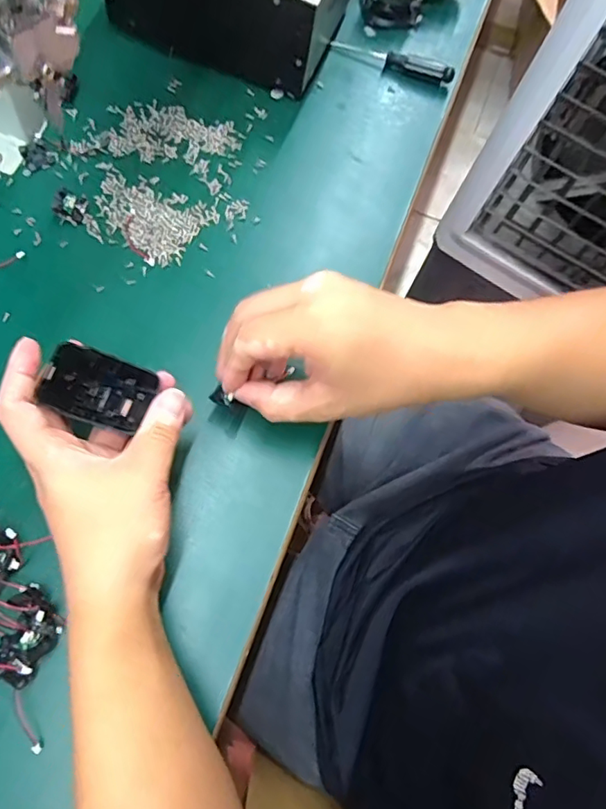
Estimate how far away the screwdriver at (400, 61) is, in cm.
47.5
